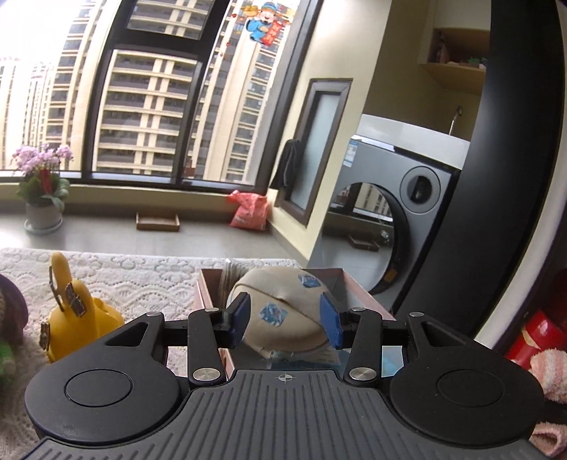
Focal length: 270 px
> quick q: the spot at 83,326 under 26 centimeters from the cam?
Yes.
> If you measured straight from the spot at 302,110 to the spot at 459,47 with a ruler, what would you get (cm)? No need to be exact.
123 centimeters.
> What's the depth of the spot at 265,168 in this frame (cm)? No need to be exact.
202 centimeters.
